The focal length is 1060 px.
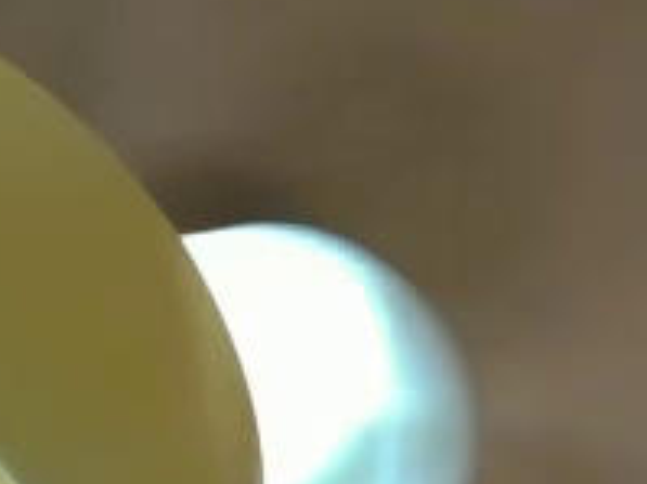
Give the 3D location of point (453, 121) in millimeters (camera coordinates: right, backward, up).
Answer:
(38, -325, 36)

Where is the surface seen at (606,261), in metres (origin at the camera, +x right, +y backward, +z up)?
(0.079, -0.312, -0.006)

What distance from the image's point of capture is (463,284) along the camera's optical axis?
32.8 centimetres

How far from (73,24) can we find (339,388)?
161 millimetres

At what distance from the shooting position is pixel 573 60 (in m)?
0.310

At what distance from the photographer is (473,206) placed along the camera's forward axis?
12.81 inches

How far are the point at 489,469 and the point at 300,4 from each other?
0.515 feet

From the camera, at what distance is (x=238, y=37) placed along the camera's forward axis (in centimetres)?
34.9

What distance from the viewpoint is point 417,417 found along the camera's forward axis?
1.110 ft

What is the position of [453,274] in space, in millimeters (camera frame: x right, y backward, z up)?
(39, -330, -10)

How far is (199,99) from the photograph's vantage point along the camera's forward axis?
0.357 metres

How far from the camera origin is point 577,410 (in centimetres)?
32.0

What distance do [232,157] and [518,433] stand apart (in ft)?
0.417

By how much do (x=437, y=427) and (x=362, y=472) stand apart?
30 millimetres

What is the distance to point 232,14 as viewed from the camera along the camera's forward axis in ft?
1.147

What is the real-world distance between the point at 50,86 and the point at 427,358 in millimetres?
168

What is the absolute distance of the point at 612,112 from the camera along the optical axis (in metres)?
0.308
